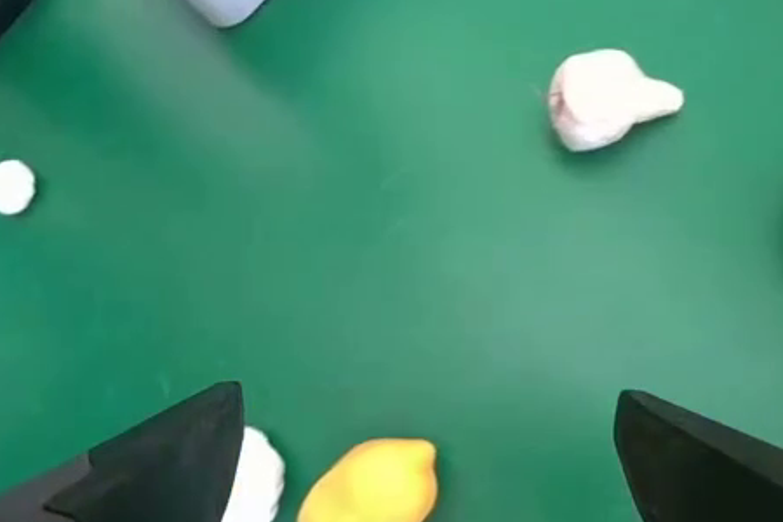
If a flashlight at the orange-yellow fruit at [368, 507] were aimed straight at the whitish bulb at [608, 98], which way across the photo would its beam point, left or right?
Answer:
right
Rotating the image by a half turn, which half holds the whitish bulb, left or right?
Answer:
left
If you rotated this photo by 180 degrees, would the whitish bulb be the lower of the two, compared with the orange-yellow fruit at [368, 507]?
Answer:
yes
